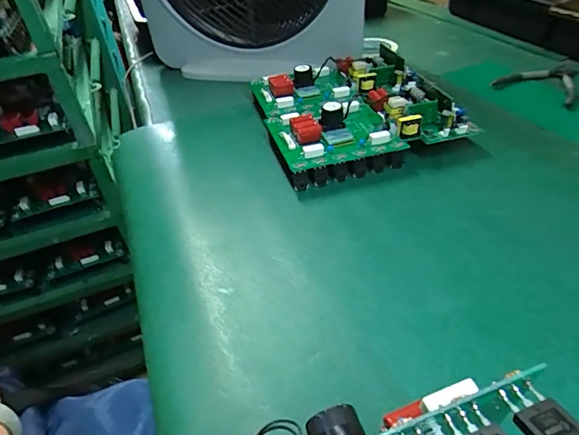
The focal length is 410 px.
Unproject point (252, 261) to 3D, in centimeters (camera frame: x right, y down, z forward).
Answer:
(-3.4, 4.0, 37.6)

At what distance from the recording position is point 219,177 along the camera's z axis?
1.638ft

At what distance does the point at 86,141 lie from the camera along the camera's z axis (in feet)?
1.756

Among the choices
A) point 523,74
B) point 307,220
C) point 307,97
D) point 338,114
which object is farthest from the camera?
point 523,74

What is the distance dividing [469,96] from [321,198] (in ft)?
1.037

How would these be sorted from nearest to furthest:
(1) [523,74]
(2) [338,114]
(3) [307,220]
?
(3) [307,220] → (2) [338,114] → (1) [523,74]

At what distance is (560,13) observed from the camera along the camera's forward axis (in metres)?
0.641

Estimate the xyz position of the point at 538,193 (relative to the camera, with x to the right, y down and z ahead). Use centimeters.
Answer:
(26.0, -2.5, 42.9)

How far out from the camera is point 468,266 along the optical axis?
0.357 m

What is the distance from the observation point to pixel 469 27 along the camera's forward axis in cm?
81.4

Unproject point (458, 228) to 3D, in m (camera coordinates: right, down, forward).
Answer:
(0.161, 0.011, 0.390)

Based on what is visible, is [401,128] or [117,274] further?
[117,274]

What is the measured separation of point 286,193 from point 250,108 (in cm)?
21.0

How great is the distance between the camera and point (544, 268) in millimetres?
351

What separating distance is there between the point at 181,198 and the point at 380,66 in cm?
33.1

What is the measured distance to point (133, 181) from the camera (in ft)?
1.636

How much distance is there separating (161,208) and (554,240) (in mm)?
392

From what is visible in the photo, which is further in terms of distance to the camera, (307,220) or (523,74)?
(523,74)

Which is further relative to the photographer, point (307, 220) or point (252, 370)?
point (307, 220)

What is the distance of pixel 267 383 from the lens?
288mm

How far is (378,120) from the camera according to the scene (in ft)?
1.578

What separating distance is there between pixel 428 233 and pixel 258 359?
0.653 ft

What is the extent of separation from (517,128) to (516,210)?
0.599 feet
